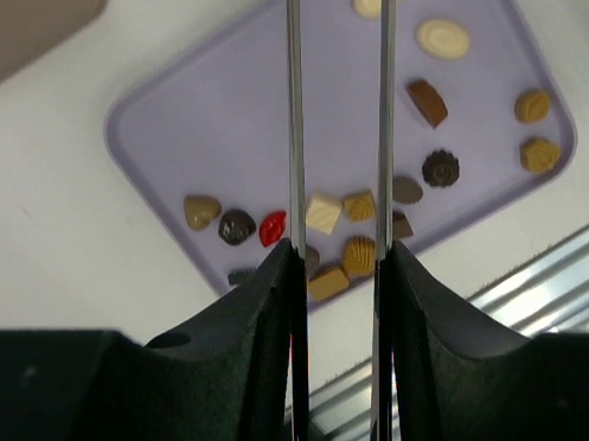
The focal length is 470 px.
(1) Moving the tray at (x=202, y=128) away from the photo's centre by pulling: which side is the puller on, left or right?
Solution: left
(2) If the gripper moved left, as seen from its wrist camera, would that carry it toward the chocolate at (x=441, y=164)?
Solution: no
